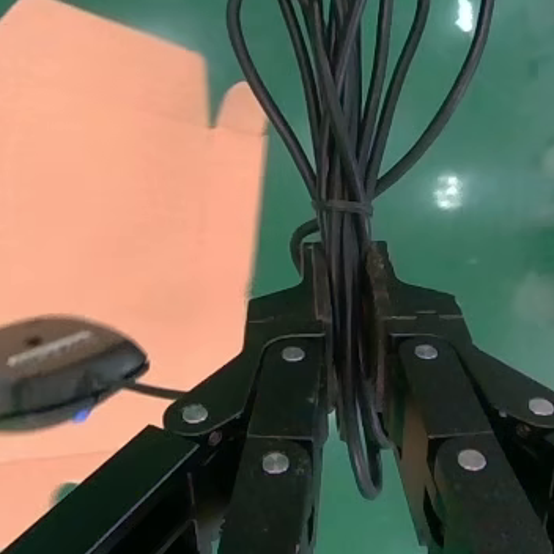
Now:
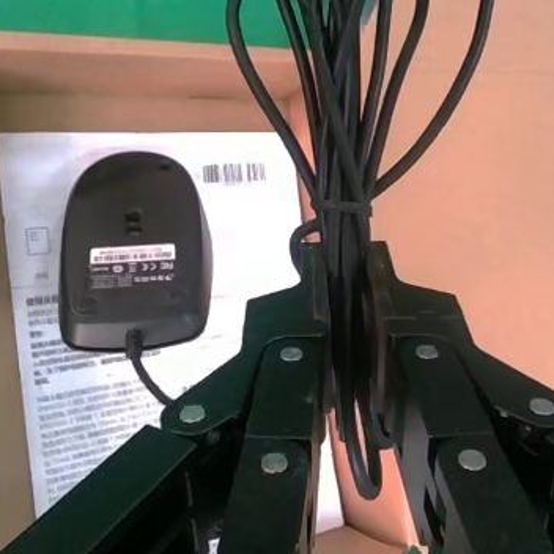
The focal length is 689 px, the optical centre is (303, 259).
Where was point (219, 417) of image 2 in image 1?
on the gripper
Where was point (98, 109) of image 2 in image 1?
out of view
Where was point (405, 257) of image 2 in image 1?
out of view
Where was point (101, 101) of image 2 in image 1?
out of view
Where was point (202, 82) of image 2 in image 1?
out of view
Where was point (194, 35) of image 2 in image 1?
out of view
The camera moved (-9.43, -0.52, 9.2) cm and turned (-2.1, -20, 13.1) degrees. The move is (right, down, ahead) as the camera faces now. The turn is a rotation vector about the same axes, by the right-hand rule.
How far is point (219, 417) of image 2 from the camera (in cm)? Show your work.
Match in image 1: it moves with the camera, so can't triangulate
Depth by eye ≈ 10.1 cm
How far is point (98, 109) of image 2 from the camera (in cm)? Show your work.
Match in image 1: out of view, so can't triangulate
Depth by eye ≈ 32.8 cm
